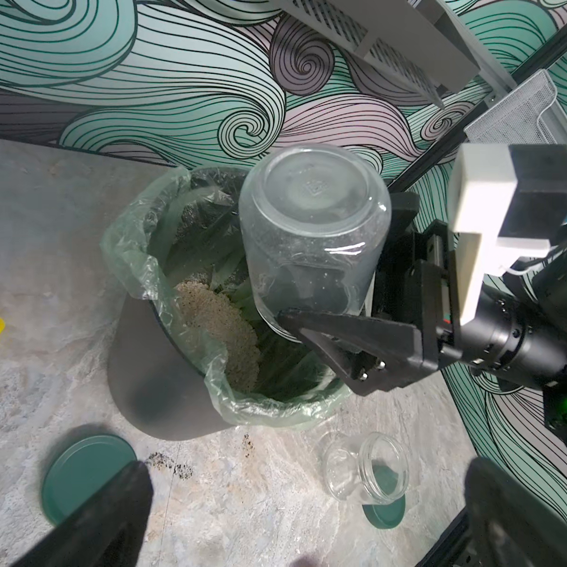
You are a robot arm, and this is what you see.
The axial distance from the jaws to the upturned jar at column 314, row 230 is 8.8 cm.
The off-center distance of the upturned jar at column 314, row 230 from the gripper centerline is 0.3 cm right.
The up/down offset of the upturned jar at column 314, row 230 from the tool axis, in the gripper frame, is 4.2 cm up.
